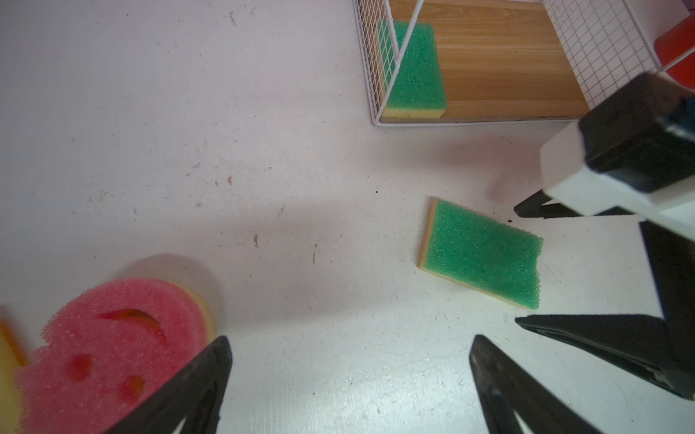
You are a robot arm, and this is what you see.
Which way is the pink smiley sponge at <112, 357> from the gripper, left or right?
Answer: Left!
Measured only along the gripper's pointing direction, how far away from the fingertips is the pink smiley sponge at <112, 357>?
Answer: About 1.6in along the axis.
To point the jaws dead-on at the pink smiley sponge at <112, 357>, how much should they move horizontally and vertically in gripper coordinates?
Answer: You'd move 6.1in to the left and 2.5in down.
